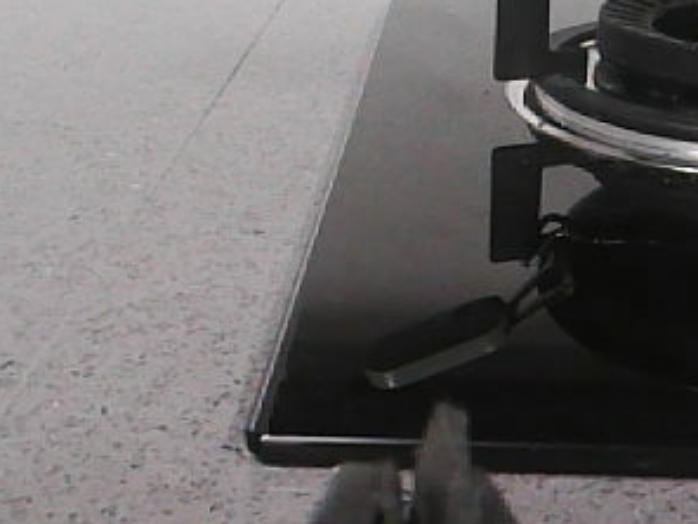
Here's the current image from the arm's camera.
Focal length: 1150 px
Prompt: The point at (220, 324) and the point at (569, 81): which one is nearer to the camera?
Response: The point at (220, 324)

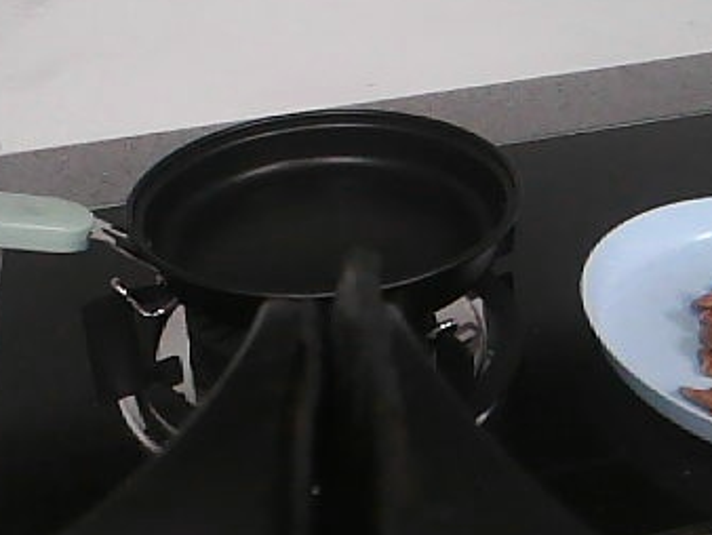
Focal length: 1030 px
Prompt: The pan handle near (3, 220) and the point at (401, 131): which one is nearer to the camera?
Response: The pan handle near (3, 220)

